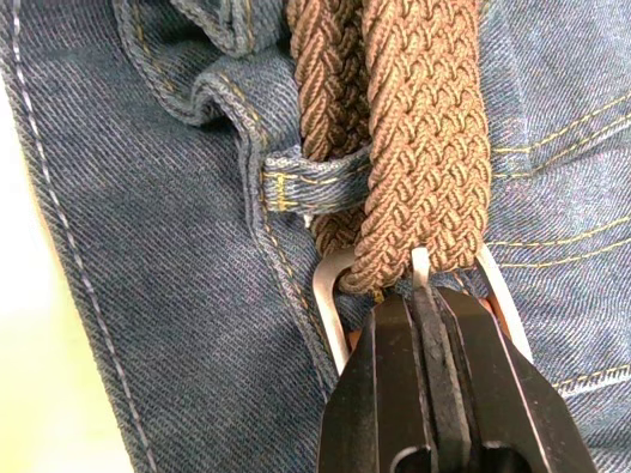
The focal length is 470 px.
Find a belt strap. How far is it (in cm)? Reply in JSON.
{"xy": [414, 96], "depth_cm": 8.2}
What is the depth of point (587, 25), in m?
0.142
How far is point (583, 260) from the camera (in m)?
0.121
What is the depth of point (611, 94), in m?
0.141
